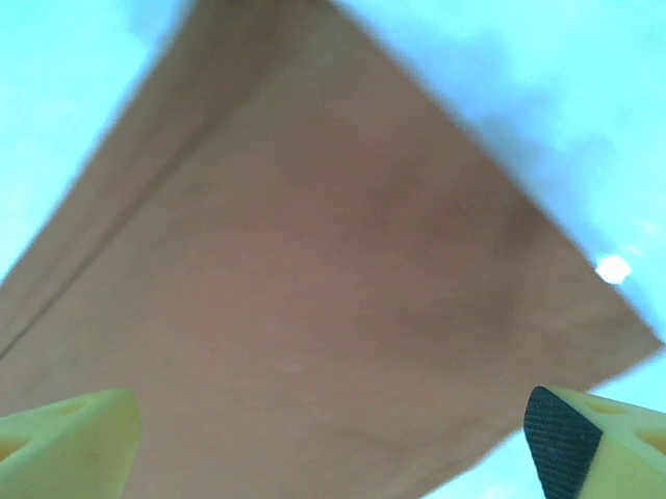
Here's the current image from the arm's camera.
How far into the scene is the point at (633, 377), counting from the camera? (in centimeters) 14.7 centimeters.
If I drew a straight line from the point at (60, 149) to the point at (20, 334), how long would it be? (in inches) Around 4.2 inches, point to point.
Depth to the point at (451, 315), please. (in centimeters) Looks like 15.8 centimeters.
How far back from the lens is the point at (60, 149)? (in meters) It's roughly 0.185 meters from the lens.
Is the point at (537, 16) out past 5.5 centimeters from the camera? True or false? True.
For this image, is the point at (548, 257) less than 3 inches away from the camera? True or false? False.
